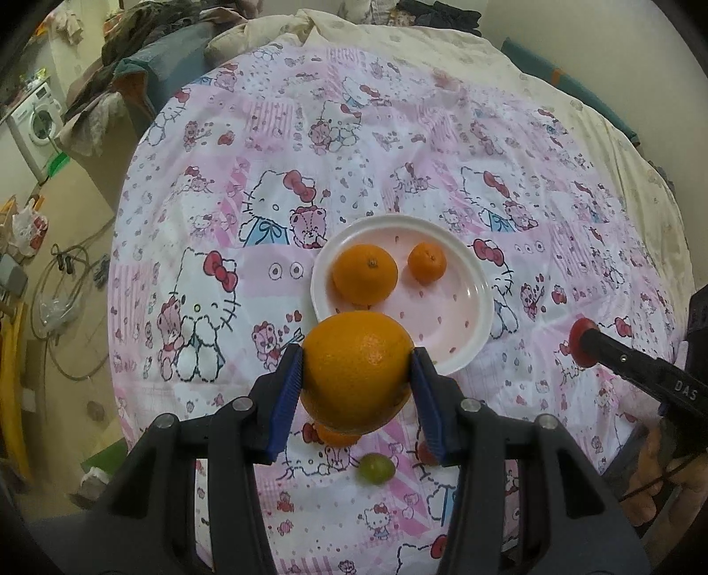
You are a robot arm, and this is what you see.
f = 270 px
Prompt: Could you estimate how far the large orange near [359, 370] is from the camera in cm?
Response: The z-distance from the camera to the large orange near [359, 370] is 10.4cm.

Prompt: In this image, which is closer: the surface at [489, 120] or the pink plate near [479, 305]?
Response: In the depth comparison of the surface at [489, 120] and the pink plate near [479, 305], the closer one is the pink plate near [479, 305].

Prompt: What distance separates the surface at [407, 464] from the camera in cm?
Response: The surface at [407, 464] sits 21.3cm from the camera.

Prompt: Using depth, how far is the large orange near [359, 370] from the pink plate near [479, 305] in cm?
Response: As the crow flies, the large orange near [359, 370] to the pink plate near [479, 305] is 22.7cm.

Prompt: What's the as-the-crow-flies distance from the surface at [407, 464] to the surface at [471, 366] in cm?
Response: distance from the surface at [407, 464] to the surface at [471, 366] is roughly 12.3cm

